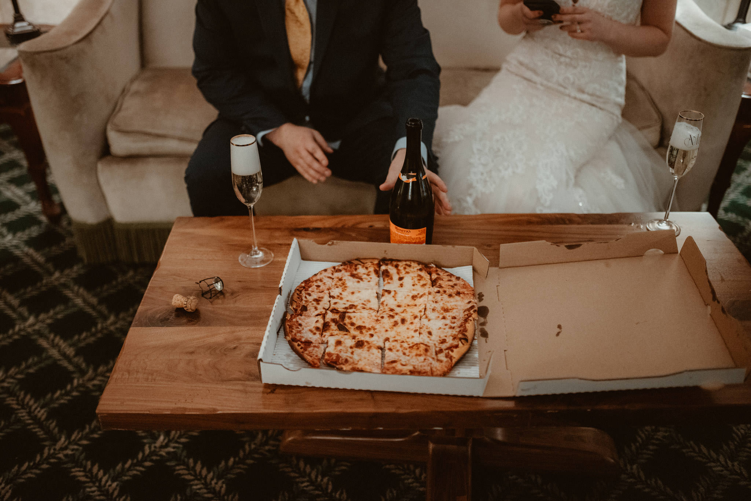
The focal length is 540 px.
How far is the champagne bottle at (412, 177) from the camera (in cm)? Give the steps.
Edges: (412, 118), (412, 243)
Real span ≈ 26.2 cm
Apparent span = 243 - 118 = 125 px
Distance from the camera = focal length * real span / apparent span = 540 * 26.2 / 125 = 113.2 cm
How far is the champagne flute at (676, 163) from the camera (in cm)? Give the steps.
Edges: (689, 110), (662, 230)
Real span ≈ 26.5 cm
Apparent span = sqrt((689 - 662)^2 + (230 - 110)^2) = 123 px
Distance from the camera = focal length * real span / apparent span = 540 * 26.5 / 123 = 116.3 cm
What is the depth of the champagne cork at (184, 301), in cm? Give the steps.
Edges: (171, 301), (197, 304)
Real span ≈ 4.8 cm
Apparent span = sqrt((197 - 171)^2 + (304 - 301)^2) = 26 px
Distance from the camera = focal length * real span / apparent span = 540 * 4.8 / 26 = 99.7 cm
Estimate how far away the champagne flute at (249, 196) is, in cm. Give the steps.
Edges: (245, 134), (257, 267)
Real span ≈ 26.4 cm
Apparent span = sqrt((257 - 245)^2 + (267 - 134)^2) = 134 px
Distance from the camera = focal length * real span / apparent span = 540 * 26.4 / 134 = 106.4 cm
